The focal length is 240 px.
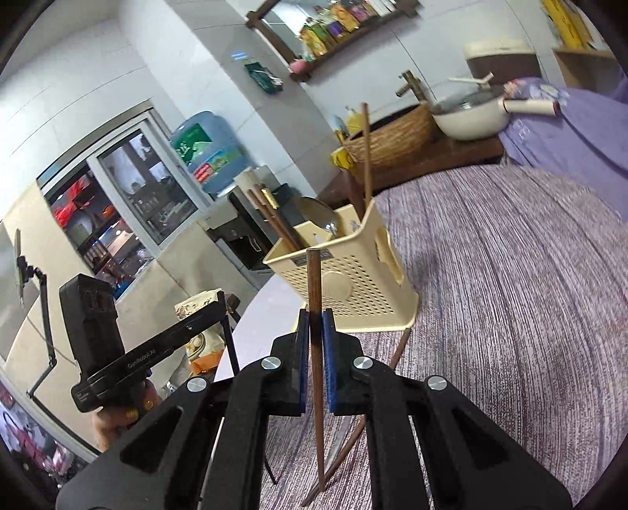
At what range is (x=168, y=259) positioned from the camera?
1043mm

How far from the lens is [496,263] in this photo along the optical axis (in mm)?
252

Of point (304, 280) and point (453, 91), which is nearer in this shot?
point (304, 280)

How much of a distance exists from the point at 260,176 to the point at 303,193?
0.728 ft

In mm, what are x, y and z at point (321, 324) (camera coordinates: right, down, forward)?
(4, 36, 120)

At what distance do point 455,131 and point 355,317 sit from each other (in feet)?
2.094

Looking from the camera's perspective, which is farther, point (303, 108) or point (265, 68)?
point (303, 108)

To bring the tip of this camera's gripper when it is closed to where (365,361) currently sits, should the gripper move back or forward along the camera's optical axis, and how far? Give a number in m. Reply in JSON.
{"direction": "back", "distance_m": 0.050}

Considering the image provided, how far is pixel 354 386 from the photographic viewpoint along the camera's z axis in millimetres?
70

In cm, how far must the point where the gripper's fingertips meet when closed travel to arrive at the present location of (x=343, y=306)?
17.3

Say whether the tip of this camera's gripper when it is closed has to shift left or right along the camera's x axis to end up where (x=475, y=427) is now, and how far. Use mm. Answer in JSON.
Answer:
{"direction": "right", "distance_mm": 46}

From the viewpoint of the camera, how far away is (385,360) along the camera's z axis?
10.19 inches

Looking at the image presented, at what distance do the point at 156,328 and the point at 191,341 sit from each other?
510 millimetres

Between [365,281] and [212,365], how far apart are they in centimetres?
57.9

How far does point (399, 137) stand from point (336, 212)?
580 millimetres

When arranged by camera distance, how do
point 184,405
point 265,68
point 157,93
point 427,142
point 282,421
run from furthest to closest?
point 157,93, point 265,68, point 427,142, point 282,421, point 184,405

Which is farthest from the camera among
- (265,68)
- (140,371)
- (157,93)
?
(157,93)

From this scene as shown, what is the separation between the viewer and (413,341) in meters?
0.256

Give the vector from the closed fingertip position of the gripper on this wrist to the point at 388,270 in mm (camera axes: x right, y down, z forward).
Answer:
(76, -19, 112)

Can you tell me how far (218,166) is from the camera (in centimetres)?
97.0

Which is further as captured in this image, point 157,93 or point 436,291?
point 157,93

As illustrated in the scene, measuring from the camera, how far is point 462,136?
565mm

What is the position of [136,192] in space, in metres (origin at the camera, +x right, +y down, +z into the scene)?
(-0.947, -0.323, 1.009)

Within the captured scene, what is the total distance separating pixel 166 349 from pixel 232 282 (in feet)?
3.840

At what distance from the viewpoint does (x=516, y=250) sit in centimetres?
24.0

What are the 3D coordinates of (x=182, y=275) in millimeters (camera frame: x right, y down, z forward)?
(-657, 113, 1084)

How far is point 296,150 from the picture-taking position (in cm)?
102.9
